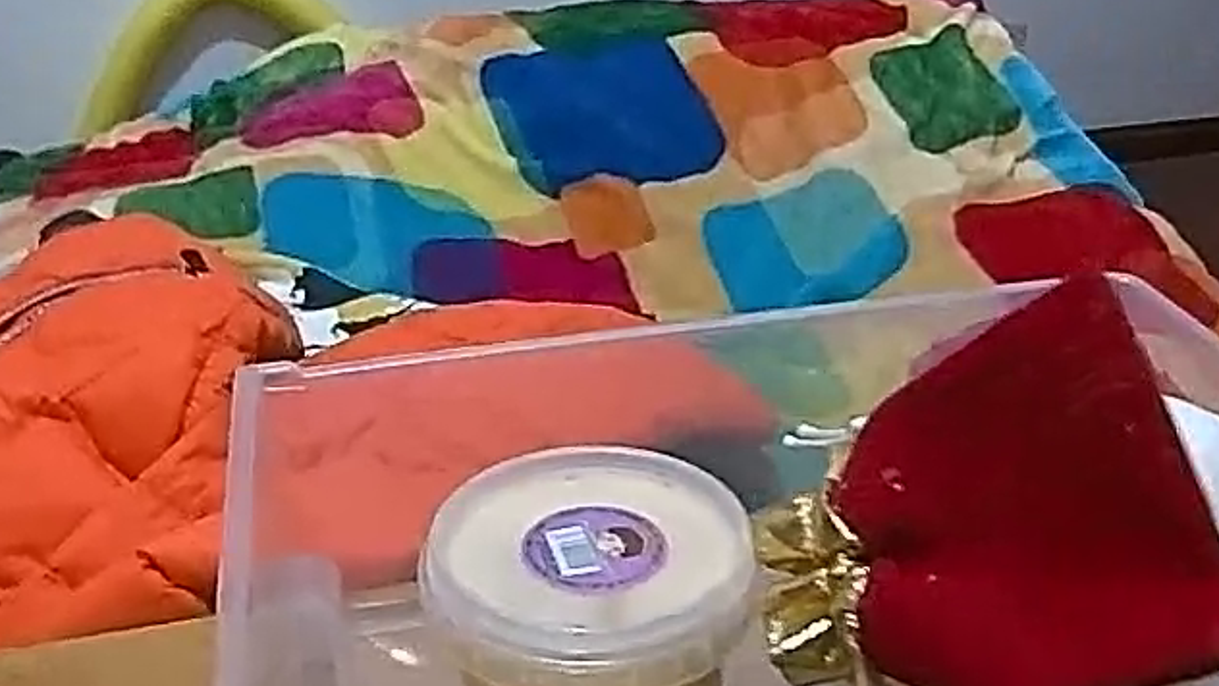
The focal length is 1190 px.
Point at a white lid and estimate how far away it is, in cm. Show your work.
Location: (589, 552)
Endpoints: (423, 552), (757, 565)
Apparent size = √((757 - 423)² + (565 - 552)²) = 334 px
Real size ≈ 6.6 cm
Depth = focal length · real size / apparent size = 1190 · 6.6 / 334 = 23.5 cm
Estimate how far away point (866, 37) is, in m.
0.838
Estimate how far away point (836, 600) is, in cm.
20.8
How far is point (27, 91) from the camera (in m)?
1.584
